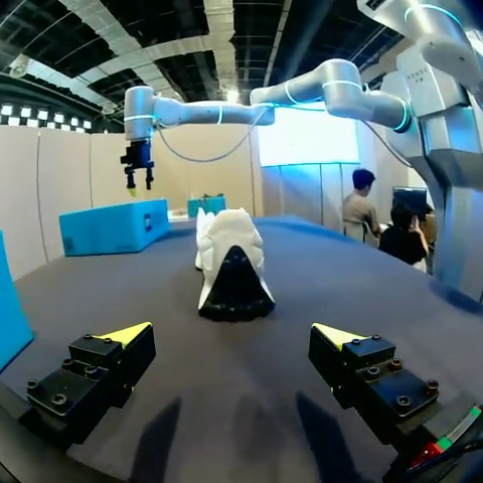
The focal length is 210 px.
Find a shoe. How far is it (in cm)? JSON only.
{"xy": [236, 294], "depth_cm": 23.2}
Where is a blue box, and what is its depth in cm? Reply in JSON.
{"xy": [211, 203], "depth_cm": 189.2}
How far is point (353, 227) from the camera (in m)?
1.852
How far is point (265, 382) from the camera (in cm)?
14.3
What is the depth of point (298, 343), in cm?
18.7
